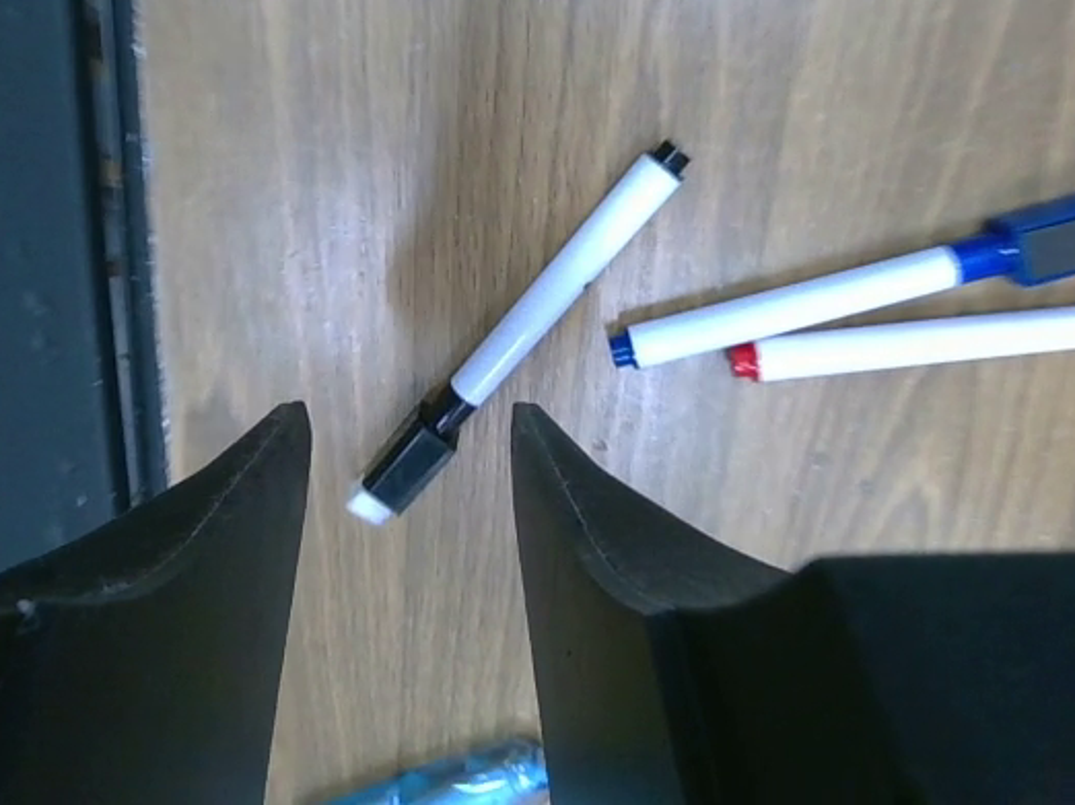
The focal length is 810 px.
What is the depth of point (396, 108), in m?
0.17
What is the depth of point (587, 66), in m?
0.17
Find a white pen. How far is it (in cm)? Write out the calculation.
Pixel: (423, 445)
Endpoints: (360, 517), (677, 148)
Size in pixels = √((677 - 360)² + (517 - 148)²) = 486 px
True size ≈ 11.1 cm
Depth = focal length × true size / size in pixels = 810 × 11.1 / 486 = 18.5 cm
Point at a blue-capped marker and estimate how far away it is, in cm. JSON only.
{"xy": [1041, 243], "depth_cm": 15.7}
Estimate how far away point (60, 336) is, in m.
0.20
